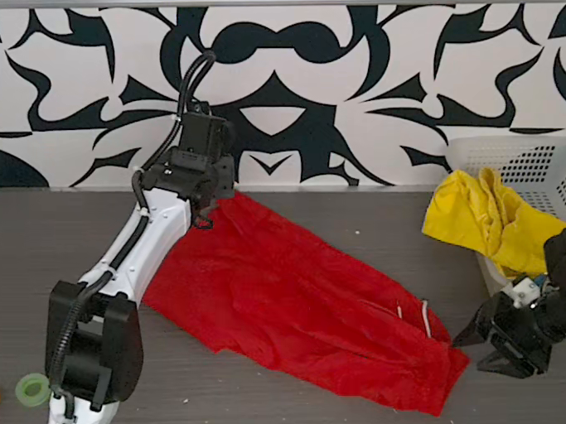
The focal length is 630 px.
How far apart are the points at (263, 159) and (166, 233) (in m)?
0.532
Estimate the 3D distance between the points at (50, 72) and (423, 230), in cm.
71.4
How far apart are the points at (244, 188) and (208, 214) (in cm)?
13.5
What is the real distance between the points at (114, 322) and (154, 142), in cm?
62.8
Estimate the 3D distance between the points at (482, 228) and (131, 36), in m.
0.655
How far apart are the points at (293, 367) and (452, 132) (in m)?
0.569
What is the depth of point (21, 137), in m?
1.184
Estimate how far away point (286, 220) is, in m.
1.198
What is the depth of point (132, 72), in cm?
109.4
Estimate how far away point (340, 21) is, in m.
1.026
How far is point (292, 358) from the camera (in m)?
0.979
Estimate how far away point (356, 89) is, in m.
1.127
